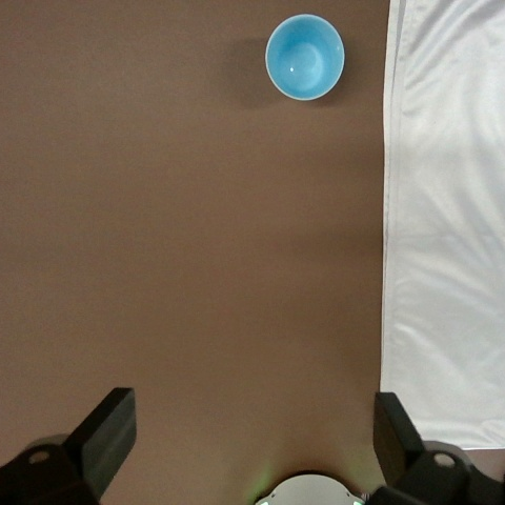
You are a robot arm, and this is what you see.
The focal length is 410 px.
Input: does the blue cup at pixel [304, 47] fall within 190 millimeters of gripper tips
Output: Nope.
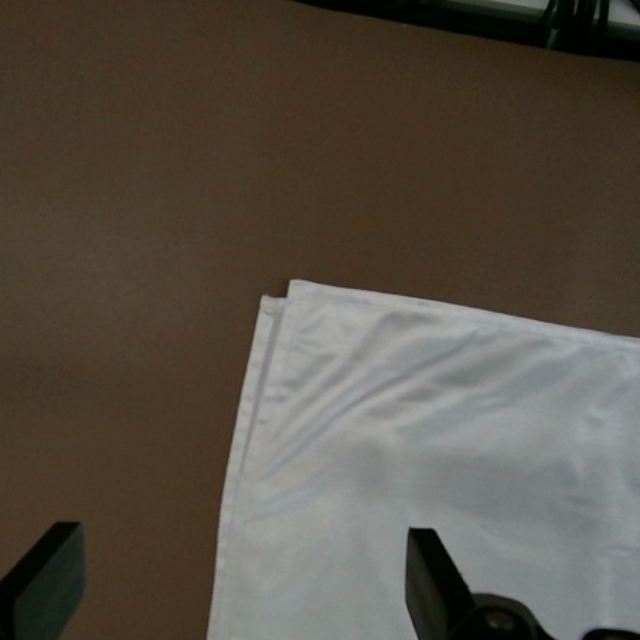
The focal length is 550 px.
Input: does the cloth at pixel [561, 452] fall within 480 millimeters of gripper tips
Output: Yep.
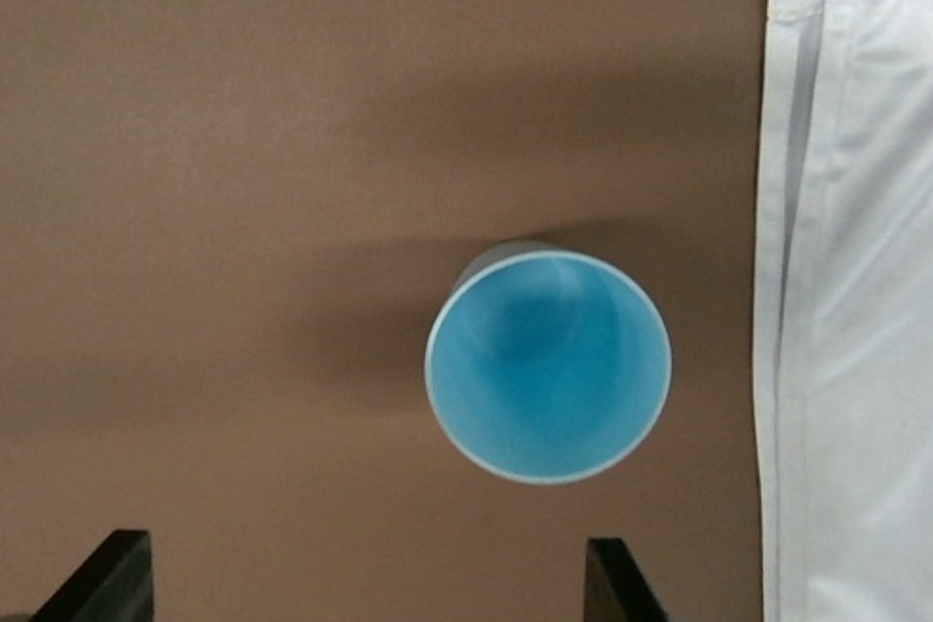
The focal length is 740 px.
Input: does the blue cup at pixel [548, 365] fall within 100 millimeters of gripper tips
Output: Nope.
